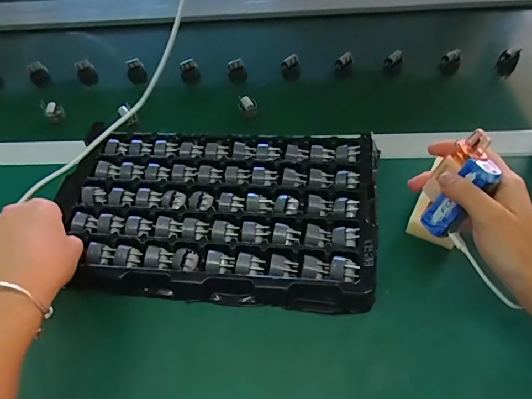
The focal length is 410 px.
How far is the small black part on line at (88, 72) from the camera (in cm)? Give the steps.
Opposite edges: (81, 60), (91, 85)
Actual size ≈ 4.4 cm
Size in pixels = √((91 − 81)² + (85 − 60)²) = 27 px
Depth = focal length × actual size ÷ size in pixels = 410 × 4.4 ÷ 27 = 66.8 cm
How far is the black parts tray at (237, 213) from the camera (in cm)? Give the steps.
Opposite edges: (63, 221), (378, 225)
Actual size ≈ 35.6 cm
Size in pixels = √((378 − 63)² + (225 − 221)²) = 315 px
Depth = focal length × actual size ÷ size in pixels = 410 × 35.6 ÷ 315 = 46.3 cm
